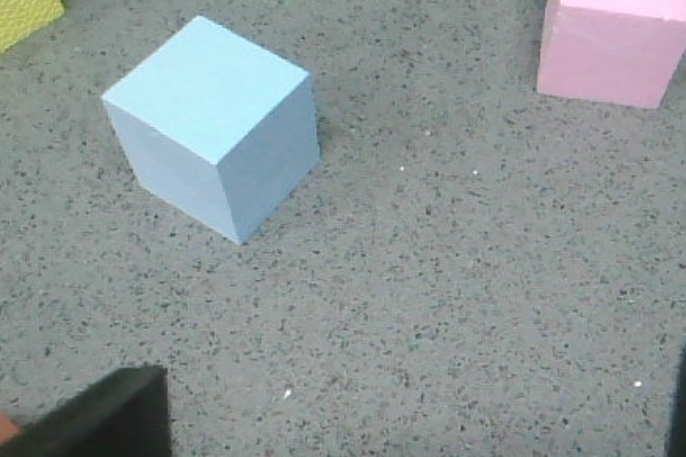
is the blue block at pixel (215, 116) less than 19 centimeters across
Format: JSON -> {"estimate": true}
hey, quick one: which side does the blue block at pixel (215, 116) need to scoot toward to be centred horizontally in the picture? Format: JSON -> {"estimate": "right"}
